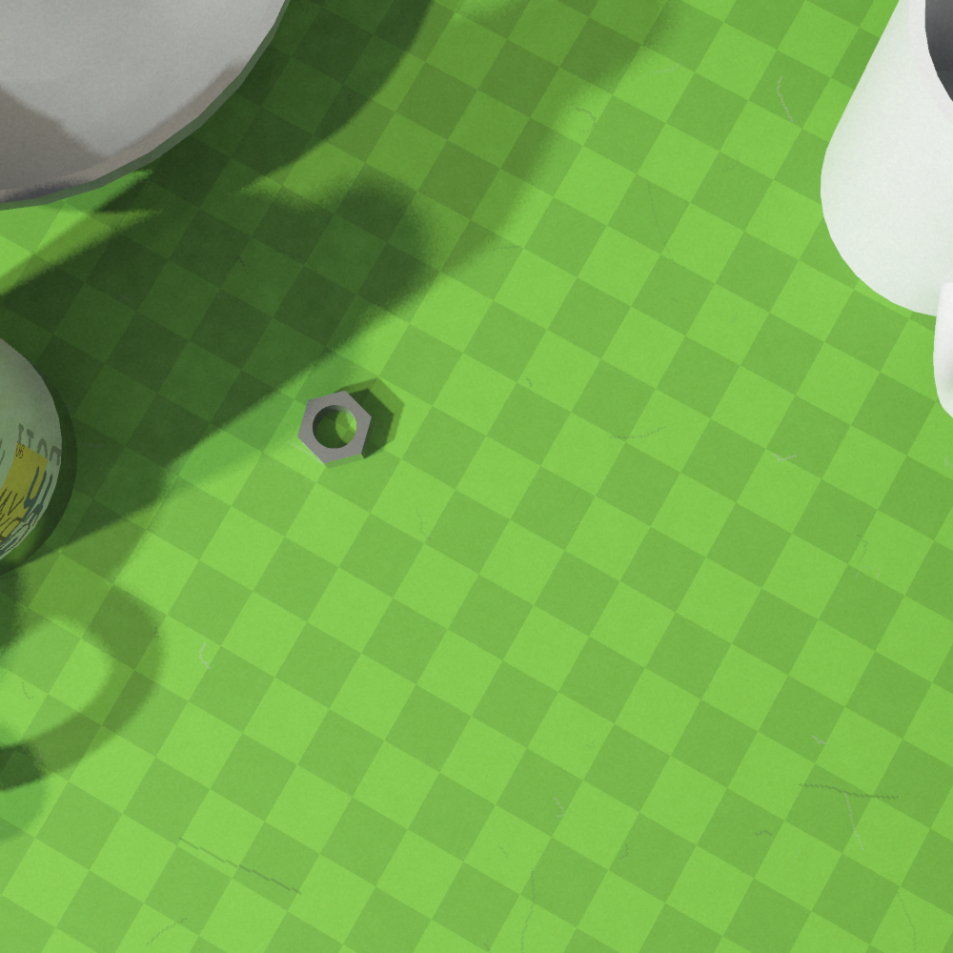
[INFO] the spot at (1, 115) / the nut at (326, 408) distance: 4.4 in
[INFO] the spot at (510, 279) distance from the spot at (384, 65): 2.6 in
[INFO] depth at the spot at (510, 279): 17.1 in
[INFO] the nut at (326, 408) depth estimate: 16.7 in
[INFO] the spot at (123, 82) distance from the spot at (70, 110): 0.6 in
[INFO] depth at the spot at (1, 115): 17.3 in
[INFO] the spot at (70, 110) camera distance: 17.3 in
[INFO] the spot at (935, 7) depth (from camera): 15.3 in
